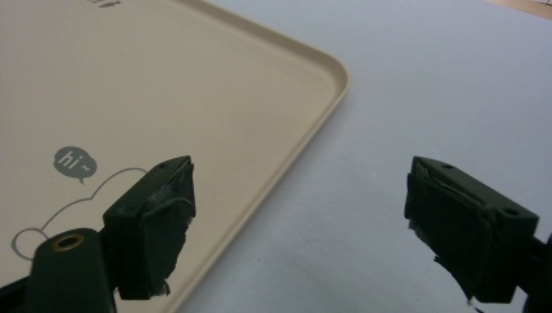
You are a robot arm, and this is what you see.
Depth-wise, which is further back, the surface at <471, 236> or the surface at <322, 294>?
the surface at <322, 294>
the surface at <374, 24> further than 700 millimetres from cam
no
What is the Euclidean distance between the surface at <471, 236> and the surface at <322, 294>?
94 millimetres
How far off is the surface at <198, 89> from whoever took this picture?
217 millimetres
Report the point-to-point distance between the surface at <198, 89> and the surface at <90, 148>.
84 millimetres
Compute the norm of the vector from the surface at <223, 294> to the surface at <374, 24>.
277 millimetres
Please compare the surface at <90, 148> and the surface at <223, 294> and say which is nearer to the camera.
the surface at <223, 294>
